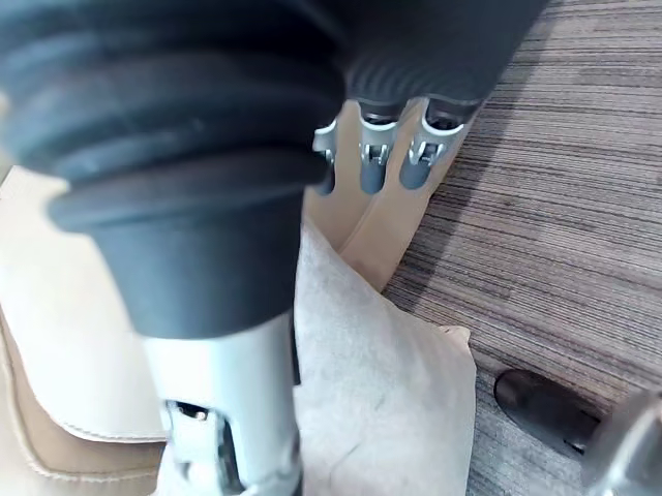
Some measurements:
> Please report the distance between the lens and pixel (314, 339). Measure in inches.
Approx. 7 in
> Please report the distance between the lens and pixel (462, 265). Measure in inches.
Approx. 20 in
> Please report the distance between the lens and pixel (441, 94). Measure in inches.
Approx. 3 in
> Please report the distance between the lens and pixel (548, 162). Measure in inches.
Approx. 20 in
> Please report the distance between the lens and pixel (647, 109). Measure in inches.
Approx. 18 in
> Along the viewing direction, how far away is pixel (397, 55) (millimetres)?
Approx. 64 mm
